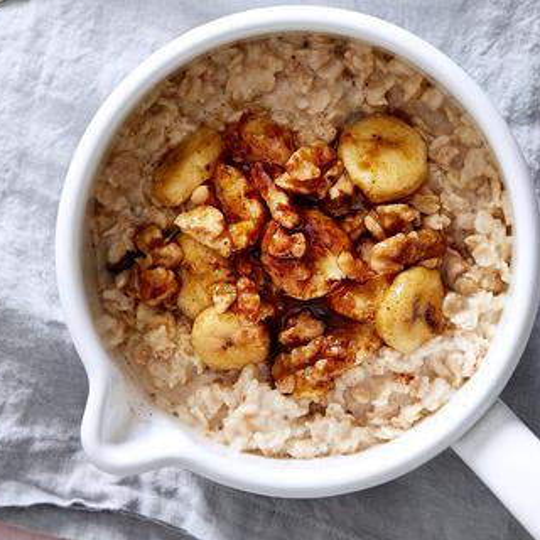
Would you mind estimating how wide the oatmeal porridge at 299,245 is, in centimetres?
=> 14.0 centimeters
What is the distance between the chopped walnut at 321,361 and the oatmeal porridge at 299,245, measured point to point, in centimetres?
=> 3.8 centimeters
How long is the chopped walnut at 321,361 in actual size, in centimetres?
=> 3.6 centimeters
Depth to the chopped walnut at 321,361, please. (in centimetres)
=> 59.8 centimeters
